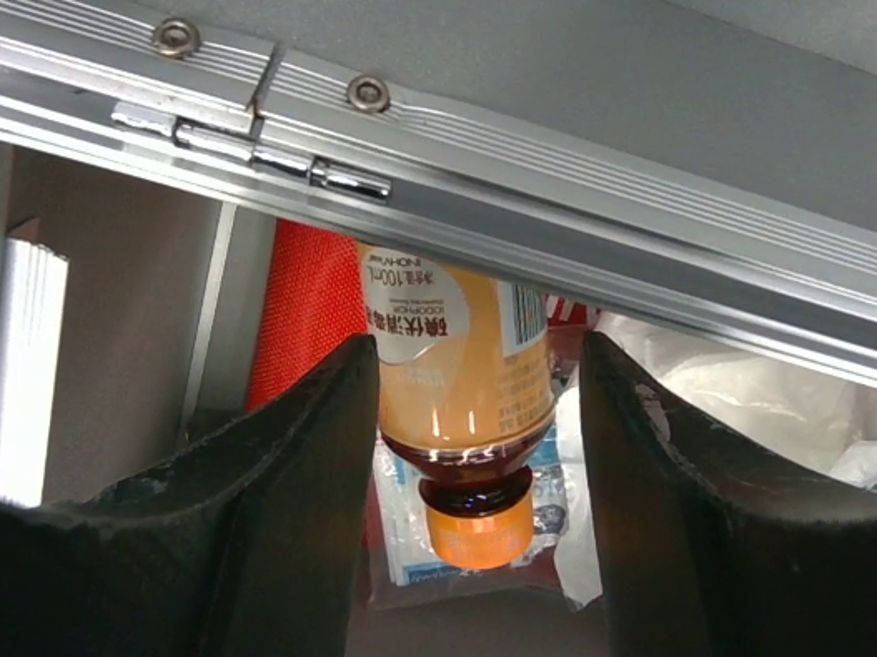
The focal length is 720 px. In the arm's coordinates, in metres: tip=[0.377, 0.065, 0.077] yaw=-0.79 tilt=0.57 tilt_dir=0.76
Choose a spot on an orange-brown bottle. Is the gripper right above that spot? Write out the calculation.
Orange-brown bottle: at (460, 358)
Where the gripper would land: (475, 333)
Offset right in the picture ≈ -0.003 m
Offset up in the picture ≈ -0.006 m
Picture right, in the arm's axes = (cos(yaw), sin(yaw)) = (cos(-0.79), sin(-0.79)) = (0.704, -0.710)
Picture up, in the arm's axes = (-sin(yaw), cos(yaw)) = (0.710, 0.704)
Move = offset right · picture right + offset up · picture up = -0.003 · (0.704, -0.710) + (-0.006) · (0.710, 0.704) = (-0.006, -0.002) m
Target = tip + move = (0.377, 0.065) + (-0.006, -0.002) = (0.371, 0.063) m
Distance to move = √((-0.006)² + (-0.002)²) = 0.006 m
Lined up (within 0.02 m)? 0.006 < 0.02, so yes
